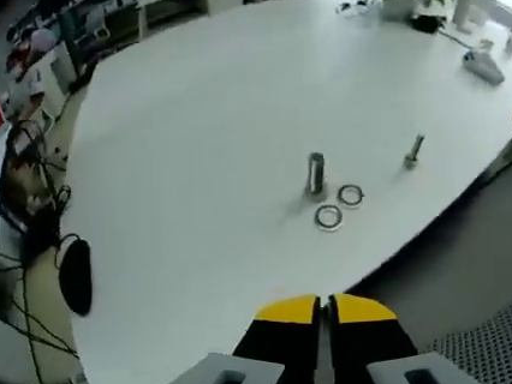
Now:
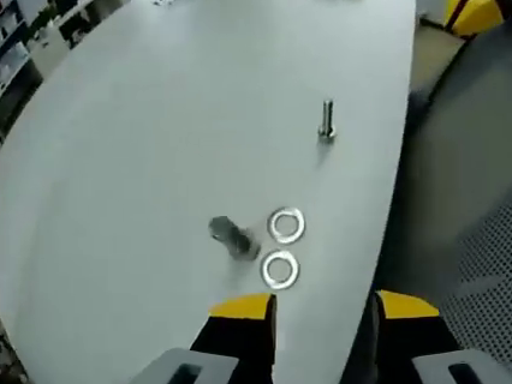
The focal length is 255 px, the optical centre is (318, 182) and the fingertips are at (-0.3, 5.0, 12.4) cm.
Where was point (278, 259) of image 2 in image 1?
[332, 212]
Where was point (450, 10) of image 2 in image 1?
out of view
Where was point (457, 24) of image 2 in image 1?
out of view
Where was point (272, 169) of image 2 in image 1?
[363, 162]
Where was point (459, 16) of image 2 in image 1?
out of view
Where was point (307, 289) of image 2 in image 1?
[339, 239]
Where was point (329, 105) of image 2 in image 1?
[421, 139]
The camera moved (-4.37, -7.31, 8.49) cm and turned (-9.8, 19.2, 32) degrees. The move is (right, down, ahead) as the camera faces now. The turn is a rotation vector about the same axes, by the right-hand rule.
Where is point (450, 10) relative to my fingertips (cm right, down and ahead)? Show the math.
Match in image 1: out of view, so can't triangulate
Depth by eye ≈ 16.2 cm
Right of the camera ≈ 11.4 cm
Down from the camera ≈ -15.0 cm
Offset = (right, down, depth) - fingertips = (11.4, -15.0, 16.2) - (-0.3, 5.0, 12.4) = (11.7, -20.0, 3.8) cm
Would closing now pinch that exact spot? no
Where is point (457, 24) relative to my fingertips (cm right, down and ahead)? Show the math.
Match in image 1: out of view, so can't triangulate
Depth by eye ≈ 15.6 cm
Right of the camera ≈ 11.3 cm
Down from the camera ≈ -12.9 cm
Offset = (right, down, depth) - fingertips = (11.3, -12.9, 15.6) - (-0.3, 5.0, 12.4) = (11.6, -17.9, 3.2) cm
Would closing now pinch that exact spot? no
